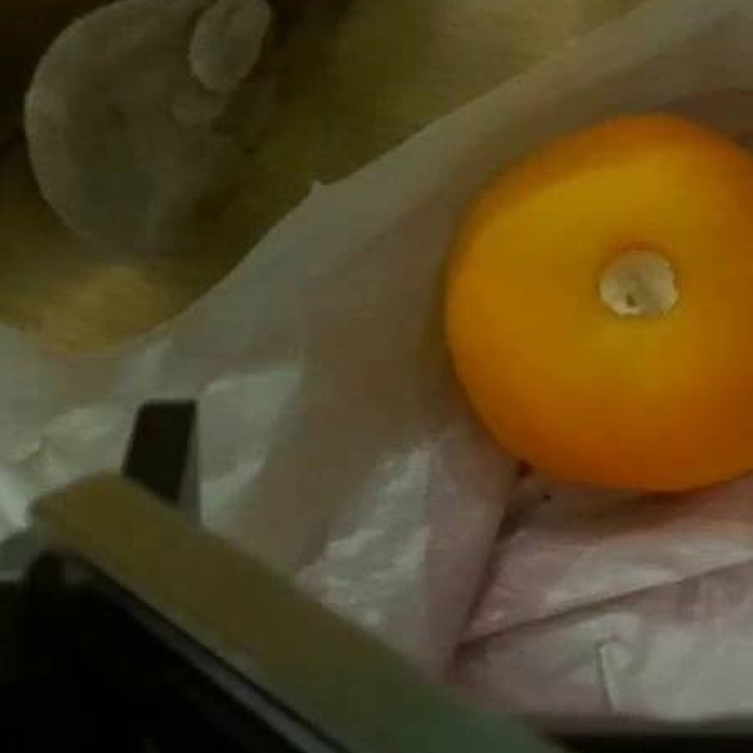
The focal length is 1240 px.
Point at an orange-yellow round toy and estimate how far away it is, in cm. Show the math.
Location: (642, 319)
Opposite edges: (640, 117), (640, 489)
Size in the image = 489 - 117 = 372 px
Actual size ≈ 7.1 cm
Depth = focal length * actual size / size in the image = 1240 * 7.1 / 372 = 23.7 cm
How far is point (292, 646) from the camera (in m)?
0.092
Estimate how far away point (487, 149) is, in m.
0.248
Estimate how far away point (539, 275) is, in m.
0.235
